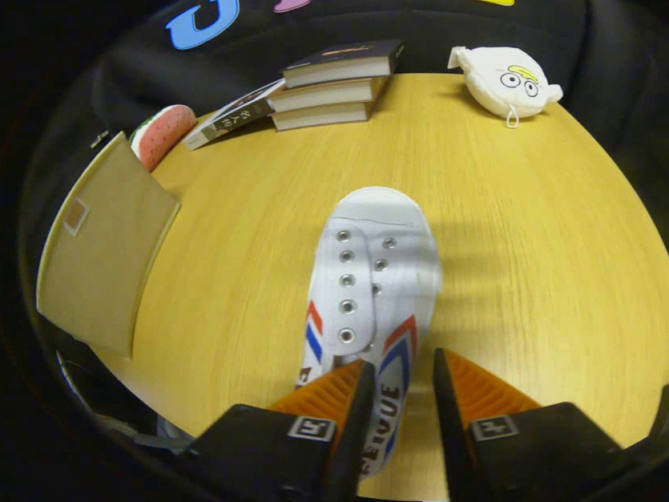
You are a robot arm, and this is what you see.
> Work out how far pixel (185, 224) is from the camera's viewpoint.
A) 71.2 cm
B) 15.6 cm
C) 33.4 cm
C)
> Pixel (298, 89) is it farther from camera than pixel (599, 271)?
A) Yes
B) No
A)
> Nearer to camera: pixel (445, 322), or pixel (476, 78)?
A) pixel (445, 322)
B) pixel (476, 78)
A)
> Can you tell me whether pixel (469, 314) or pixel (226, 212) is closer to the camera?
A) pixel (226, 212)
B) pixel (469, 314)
B)
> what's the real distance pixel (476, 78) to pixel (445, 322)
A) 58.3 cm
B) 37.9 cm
B)
